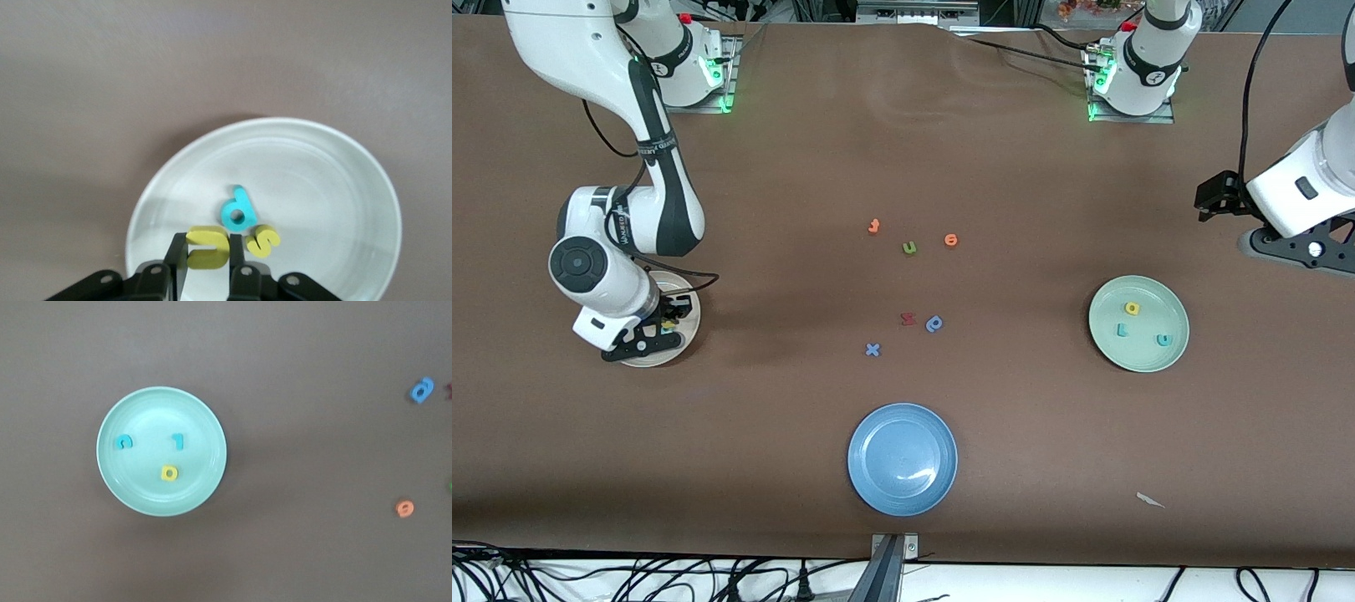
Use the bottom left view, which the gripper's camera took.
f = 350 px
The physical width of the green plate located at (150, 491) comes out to 0.196 meters.
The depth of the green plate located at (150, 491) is 0.561 meters.
